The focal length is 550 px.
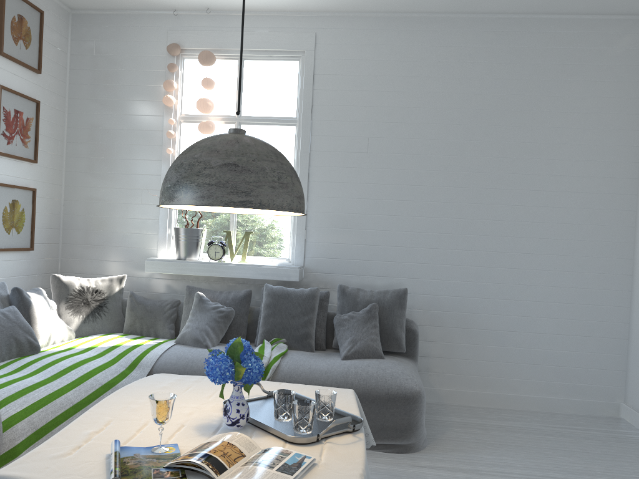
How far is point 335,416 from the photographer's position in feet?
7.93

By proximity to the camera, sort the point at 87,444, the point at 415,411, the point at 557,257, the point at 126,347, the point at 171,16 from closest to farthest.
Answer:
the point at 87,444 < the point at 415,411 < the point at 126,347 < the point at 557,257 < the point at 171,16

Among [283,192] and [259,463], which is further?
[283,192]

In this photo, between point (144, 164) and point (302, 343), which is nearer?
point (302, 343)

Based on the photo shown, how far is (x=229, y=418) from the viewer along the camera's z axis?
2.20 metres

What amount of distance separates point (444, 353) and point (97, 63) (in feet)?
14.7

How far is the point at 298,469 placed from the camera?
1.81 metres

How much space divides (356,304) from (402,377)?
3.03ft

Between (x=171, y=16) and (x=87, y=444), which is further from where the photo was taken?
(x=171, y=16)

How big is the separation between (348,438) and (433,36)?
13.9 ft

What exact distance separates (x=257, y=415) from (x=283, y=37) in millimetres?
4089

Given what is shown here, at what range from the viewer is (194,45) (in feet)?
18.0

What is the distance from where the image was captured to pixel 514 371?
17.1 feet

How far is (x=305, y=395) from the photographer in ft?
9.04

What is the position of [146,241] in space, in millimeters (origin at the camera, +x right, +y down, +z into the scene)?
(-1735, -79, 5563)

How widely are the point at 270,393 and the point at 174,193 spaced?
1158mm

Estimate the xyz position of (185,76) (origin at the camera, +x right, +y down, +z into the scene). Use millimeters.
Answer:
(-1348, -1744, 5572)

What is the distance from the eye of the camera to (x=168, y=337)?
495cm

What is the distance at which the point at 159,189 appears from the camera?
18.2 feet

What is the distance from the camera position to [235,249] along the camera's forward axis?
5546mm

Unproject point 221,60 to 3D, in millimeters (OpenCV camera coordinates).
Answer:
(-976, -1888, 5532)

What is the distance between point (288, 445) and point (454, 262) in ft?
11.6

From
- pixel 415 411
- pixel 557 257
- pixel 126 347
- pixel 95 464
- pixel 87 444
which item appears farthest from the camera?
pixel 557 257
